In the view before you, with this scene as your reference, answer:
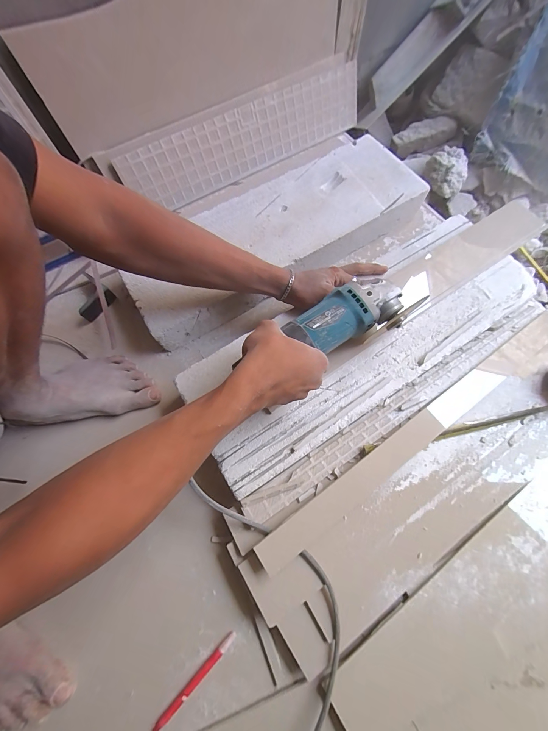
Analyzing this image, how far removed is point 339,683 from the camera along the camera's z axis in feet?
1.091

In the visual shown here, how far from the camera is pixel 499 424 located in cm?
41.2

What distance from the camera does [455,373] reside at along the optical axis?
44.0 cm

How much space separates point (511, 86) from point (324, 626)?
1031 millimetres

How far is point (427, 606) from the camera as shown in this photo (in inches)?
14.18

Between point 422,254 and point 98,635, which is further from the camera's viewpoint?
point 422,254

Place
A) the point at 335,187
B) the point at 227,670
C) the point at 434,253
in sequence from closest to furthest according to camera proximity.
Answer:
1. the point at 227,670
2. the point at 434,253
3. the point at 335,187

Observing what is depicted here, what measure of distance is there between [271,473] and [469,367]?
0.349 meters

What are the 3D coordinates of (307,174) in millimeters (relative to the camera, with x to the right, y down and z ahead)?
(66, -375, 553)

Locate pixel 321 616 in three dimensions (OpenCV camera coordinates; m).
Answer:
(0.060, 0.312, 0.350)

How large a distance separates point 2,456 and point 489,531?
722mm

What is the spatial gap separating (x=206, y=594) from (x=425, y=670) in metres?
0.288

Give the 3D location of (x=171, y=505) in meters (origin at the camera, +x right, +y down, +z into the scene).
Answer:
(-0.155, 0.211, 0.424)

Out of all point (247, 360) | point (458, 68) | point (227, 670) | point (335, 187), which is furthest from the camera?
point (458, 68)

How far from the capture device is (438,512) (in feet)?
1.261

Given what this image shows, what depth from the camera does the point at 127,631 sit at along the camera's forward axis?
0.374m

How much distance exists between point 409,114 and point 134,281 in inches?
32.02

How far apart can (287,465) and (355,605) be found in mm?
187

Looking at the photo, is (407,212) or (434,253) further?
(407,212)

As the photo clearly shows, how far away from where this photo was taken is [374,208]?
52.0 centimetres

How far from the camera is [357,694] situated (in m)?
0.331

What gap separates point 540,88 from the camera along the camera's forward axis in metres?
0.586

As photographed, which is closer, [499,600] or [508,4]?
[499,600]
